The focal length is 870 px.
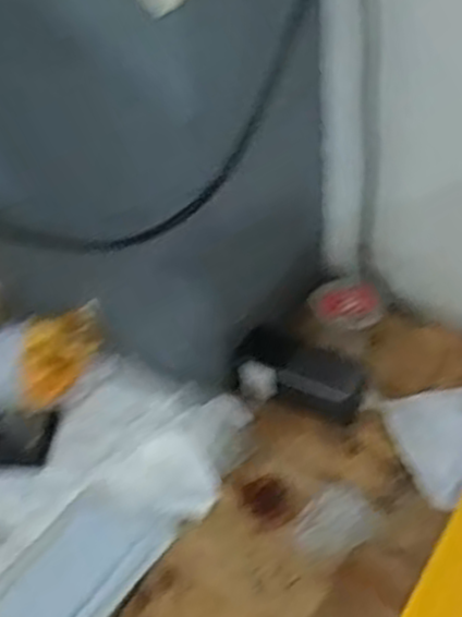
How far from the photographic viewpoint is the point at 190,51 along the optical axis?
683mm

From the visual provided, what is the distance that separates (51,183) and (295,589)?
1.436 ft

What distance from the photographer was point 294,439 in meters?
0.86

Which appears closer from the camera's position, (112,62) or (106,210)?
(112,62)

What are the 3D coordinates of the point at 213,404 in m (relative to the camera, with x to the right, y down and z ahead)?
(-0.015, 0.094, 0.863)

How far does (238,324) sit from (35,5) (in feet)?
1.14

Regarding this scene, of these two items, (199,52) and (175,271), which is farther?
(175,271)

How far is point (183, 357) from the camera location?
0.89m

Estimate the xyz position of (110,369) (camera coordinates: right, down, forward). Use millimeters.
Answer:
(-120, 62, 925)

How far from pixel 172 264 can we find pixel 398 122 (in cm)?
26.4

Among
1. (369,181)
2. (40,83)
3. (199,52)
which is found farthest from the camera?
(369,181)

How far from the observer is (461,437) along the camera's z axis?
83.9 cm

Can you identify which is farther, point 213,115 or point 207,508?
point 207,508

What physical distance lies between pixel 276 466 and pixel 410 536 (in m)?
0.15

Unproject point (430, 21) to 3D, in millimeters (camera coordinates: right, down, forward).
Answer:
(186, -269, 786)

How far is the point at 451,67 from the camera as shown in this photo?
806 mm

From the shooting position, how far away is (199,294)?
2.845 ft

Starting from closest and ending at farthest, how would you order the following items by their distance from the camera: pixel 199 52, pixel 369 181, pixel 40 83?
pixel 199 52 → pixel 40 83 → pixel 369 181

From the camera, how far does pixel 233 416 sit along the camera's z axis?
0.85 m

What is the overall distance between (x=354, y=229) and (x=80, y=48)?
0.34 m

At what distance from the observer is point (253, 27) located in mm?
685

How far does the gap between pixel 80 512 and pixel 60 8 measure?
0.44 m

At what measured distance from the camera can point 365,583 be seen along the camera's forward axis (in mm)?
766
